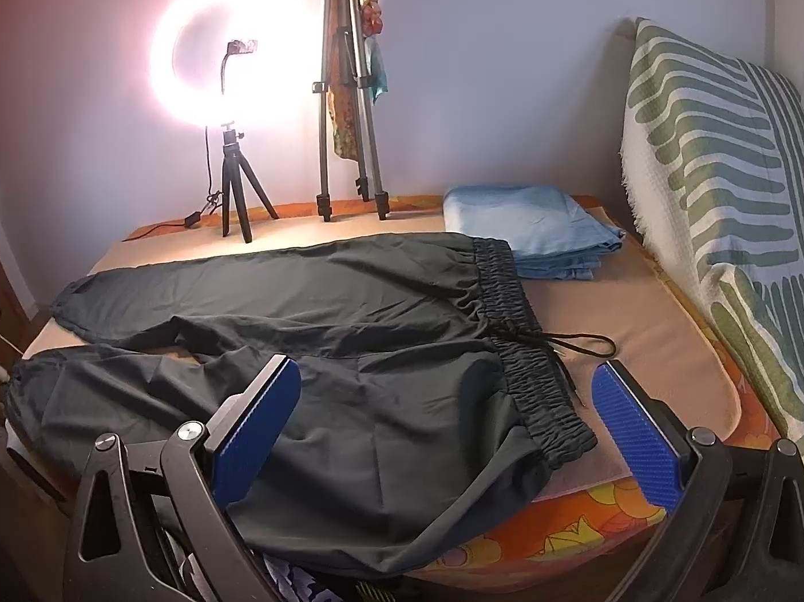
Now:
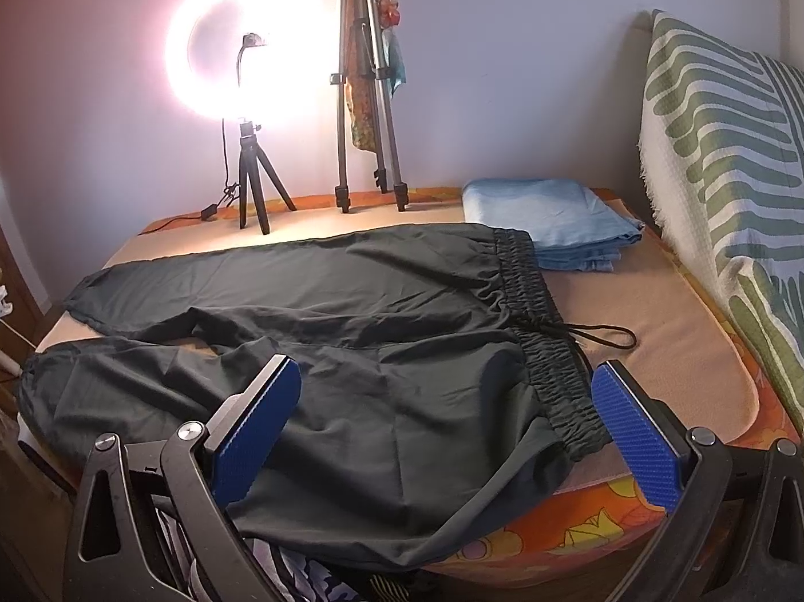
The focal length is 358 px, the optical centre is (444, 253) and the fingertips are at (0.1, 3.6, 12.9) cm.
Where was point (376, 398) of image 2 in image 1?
[355, 407]
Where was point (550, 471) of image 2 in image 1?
[528, 479]
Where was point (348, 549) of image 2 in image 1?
[329, 556]
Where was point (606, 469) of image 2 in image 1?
[585, 477]
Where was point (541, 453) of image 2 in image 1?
[519, 461]
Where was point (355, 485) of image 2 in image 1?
[336, 492]
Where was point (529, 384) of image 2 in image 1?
[507, 393]
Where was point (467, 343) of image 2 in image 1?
[446, 353]
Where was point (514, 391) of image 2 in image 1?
[492, 400]
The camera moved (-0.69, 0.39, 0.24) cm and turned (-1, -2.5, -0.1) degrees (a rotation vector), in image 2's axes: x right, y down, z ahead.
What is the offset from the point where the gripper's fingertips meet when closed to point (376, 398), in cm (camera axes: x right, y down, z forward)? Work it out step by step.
Match in image 1: (355, 407)
Lens distortion: too large to triangulate
Estimated depth ≈ 32.3 cm
Right of the camera ≈ -6.6 cm
Down from the camera ≈ 14.1 cm
Offset = (right, down, depth) - fingertips = (-6.6, 14.1, 32.3) - (0.1, 3.6, 12.9) = (-6.7, 10.5, 19.4) cm
Between the fingers? no
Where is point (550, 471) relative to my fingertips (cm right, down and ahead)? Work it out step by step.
Match in image 1: (528, 479)
Lens distortion: too large to triangulate
Estimated depth ≈ 24.5 cm
Right of the camera ≈ 8.7 cm
Down from the camera ≈ 17.9 cm
Offset = (right, down, depth) - fingertips = (8.7, 17.9, 24.5) - (0.1, 3.6, 12.9) = (8.6, 14.3, 11.6) cm
Between the fingers? no
